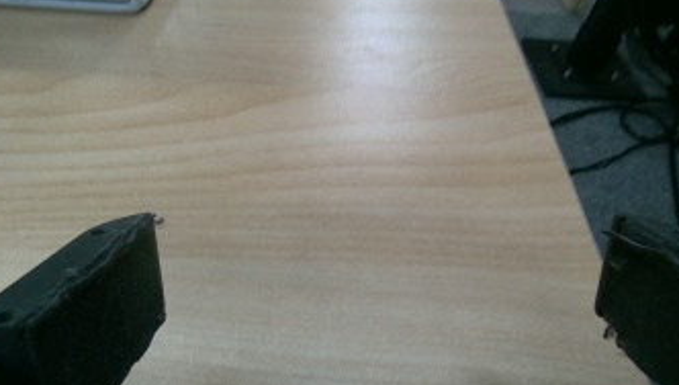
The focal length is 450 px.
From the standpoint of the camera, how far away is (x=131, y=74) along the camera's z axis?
19.2 cm

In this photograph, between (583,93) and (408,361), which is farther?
(583,93)

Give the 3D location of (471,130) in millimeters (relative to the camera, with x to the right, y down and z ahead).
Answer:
(51, -24, 174)

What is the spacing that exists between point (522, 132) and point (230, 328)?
130mm

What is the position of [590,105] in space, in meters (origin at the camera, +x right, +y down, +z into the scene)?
(0.727, -0.252, 1.284)

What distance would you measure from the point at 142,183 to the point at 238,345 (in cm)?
6.9

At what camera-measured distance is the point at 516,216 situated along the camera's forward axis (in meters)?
0.147

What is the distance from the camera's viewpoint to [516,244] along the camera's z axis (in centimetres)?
14.0

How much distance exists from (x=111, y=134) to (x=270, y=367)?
0.110m

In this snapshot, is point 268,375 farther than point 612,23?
No

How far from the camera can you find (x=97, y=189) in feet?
0.493

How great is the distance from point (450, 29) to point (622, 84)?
4.545 feet

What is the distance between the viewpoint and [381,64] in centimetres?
20.1

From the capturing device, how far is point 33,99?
18.0 cm

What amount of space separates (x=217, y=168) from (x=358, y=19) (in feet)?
0.384

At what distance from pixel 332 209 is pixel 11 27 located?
191 millimetres

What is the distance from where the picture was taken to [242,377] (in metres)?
0.112

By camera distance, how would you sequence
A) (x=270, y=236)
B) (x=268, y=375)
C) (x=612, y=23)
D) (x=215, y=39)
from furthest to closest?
(x=612, y=23)
(x=215, y=39)
(x=270, y=236)
(x=268, y=375)

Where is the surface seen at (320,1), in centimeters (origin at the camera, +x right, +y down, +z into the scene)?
(-1.0, -10.2, 23.7)

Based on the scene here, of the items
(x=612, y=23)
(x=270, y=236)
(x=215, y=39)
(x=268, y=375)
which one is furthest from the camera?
(x=612, y=23)

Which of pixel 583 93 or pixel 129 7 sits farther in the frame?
pixel 583 93

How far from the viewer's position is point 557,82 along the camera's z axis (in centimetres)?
132.5

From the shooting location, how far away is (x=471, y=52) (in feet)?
0.684
